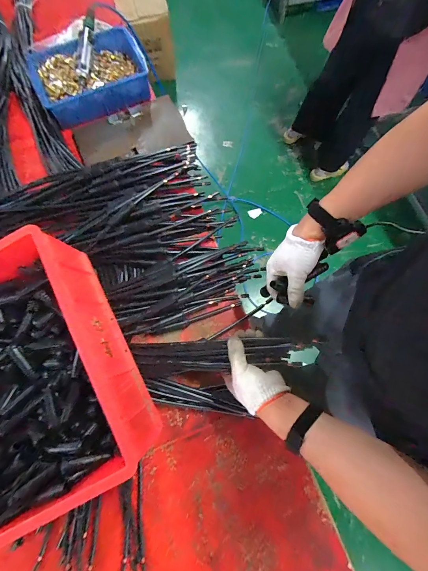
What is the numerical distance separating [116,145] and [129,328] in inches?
20.84

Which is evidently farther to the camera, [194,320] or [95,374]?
[194,320]

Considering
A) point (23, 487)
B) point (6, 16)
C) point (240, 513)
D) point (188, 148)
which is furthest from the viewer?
point (6, 16)

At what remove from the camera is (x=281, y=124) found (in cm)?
185.4

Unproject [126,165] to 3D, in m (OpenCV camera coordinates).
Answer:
(-0.220, -0.303, 0.687)

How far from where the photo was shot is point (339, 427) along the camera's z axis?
0.383 m

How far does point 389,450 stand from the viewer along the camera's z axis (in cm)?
34.7

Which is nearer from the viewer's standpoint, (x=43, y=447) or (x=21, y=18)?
(x=43, y=447)

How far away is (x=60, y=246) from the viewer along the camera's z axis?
0.485 meters

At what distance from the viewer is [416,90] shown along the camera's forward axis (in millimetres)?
1173

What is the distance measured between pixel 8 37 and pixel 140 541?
135.3cm

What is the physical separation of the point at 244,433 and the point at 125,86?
921 mm

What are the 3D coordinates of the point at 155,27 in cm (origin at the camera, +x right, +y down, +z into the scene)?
(-33.5, -147.7, 156.2)

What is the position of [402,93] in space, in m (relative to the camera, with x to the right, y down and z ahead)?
(0.823, -0.837, 1.188)

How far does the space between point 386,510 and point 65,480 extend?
1.395 feet

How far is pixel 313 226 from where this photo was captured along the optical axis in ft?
1.459

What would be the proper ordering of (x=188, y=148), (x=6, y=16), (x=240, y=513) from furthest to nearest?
(x=6, y=16) > (x=188, y=148) > (x=240, y=513)

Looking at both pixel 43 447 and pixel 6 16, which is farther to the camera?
pixel 6 16

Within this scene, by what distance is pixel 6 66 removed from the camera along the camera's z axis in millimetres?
799

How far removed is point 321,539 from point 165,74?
2.376m

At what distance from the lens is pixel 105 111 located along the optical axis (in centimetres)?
77.7

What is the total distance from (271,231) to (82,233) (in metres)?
1.212

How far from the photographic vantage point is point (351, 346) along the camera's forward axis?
0.493m
